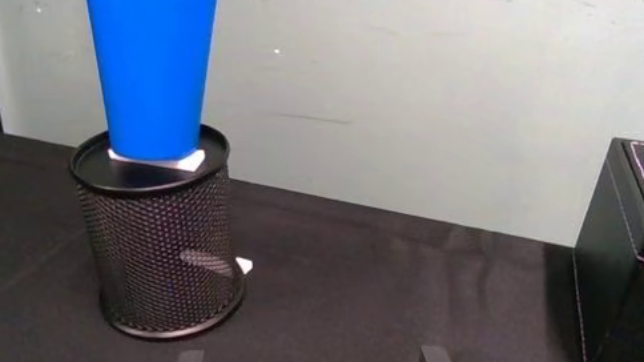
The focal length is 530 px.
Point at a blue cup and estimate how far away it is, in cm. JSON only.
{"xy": [151, 28], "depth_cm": 22.8}
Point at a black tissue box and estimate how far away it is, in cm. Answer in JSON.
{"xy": [636, 254], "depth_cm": 22.8}
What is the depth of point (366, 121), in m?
0.71
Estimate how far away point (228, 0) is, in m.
0.70
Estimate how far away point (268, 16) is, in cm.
69.5
